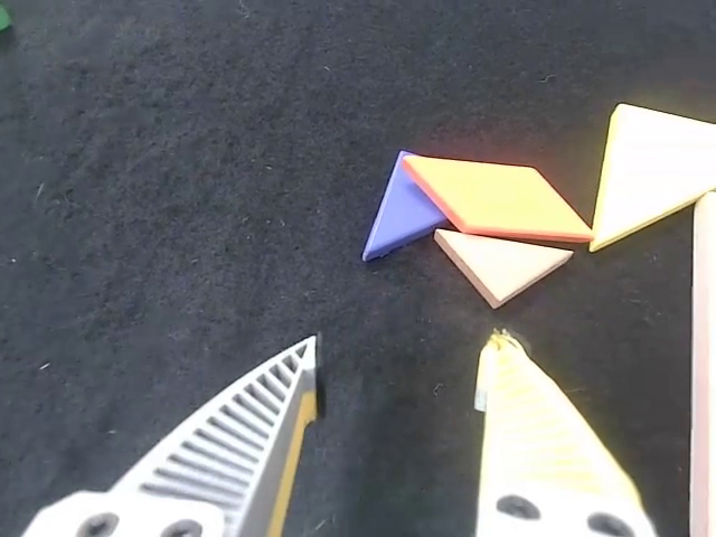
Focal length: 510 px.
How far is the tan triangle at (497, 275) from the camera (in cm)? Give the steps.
Real size ≈ 2.5 cm
Edge pixels: (492, 308), (504, 239)
Apparent size = sqrt((504 - 492)^2 + (308 - 239)^2) = 70 px
Distance = focal length * real size / apparent size = 510 * 2.5 / 70 = 18.2 cm
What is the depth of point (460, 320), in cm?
17.7
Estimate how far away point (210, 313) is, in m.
0.181
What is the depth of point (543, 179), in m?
0.186
